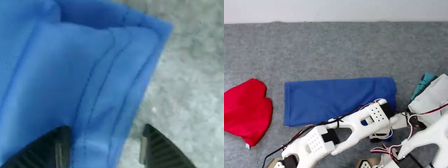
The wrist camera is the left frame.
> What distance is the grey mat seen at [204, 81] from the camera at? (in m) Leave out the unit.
0.118
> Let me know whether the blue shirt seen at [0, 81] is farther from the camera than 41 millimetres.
Yes.
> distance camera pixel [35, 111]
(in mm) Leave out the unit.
107
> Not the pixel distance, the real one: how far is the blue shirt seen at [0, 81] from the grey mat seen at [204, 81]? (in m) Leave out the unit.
0.083
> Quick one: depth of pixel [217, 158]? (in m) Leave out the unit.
0.137
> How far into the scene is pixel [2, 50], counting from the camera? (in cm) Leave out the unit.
9.7
